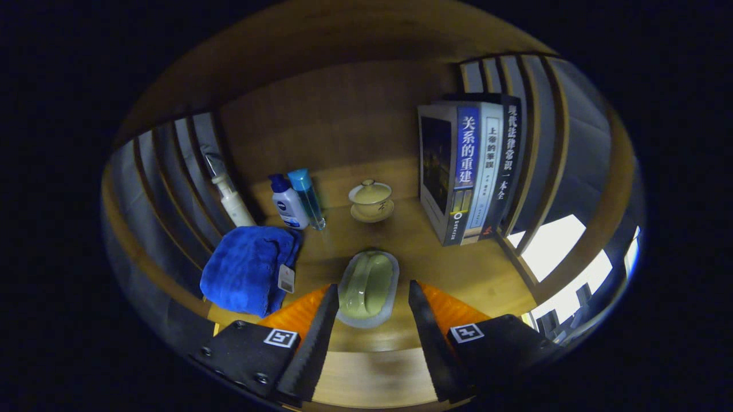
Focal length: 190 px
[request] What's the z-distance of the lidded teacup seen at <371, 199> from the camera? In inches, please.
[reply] 13.8 in
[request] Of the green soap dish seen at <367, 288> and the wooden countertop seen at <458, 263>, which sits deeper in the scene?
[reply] the wooden countertop
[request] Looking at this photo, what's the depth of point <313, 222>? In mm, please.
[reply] 386 mm
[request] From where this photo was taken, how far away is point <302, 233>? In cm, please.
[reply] 38.8 cm
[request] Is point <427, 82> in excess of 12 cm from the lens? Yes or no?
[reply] yes
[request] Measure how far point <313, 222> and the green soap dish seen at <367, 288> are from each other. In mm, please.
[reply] 233 mm
